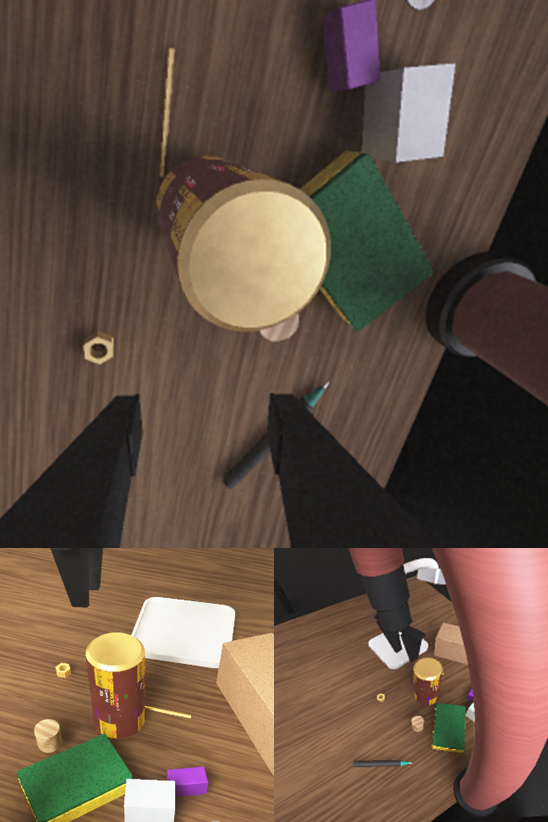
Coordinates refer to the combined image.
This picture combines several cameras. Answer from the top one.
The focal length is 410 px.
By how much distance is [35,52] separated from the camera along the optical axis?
8.42 inches

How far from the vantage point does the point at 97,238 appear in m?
0.26

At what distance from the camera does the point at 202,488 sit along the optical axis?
361 mm

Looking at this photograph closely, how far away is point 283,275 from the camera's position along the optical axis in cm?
17.5

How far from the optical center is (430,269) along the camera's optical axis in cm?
32.3

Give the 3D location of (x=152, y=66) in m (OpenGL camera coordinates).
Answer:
(-0.073, 0.121, -0.238)

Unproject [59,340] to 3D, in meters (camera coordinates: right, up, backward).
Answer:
(-0.154, -0.048, -0.271)

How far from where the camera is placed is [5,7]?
0.666ft

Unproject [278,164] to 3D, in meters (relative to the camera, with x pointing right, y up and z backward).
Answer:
(0.000, 0.073, -0.284)

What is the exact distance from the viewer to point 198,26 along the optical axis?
240 millimetres

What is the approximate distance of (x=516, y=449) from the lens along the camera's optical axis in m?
0.62

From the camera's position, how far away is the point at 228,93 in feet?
0.85
